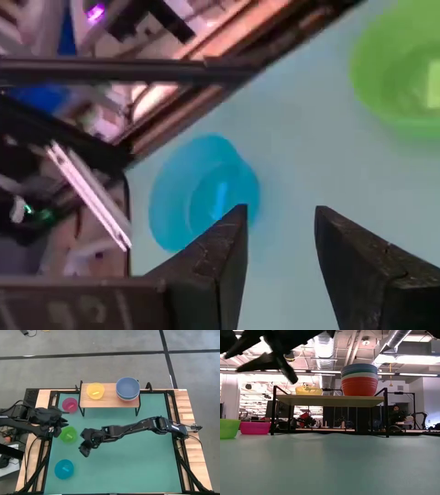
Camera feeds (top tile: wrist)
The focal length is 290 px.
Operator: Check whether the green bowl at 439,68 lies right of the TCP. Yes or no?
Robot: Yes.
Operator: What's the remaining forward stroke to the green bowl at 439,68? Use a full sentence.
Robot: Depth-wise, along the approach, the green bowl at 439,68 lies in front of the fingers by 160 mm.
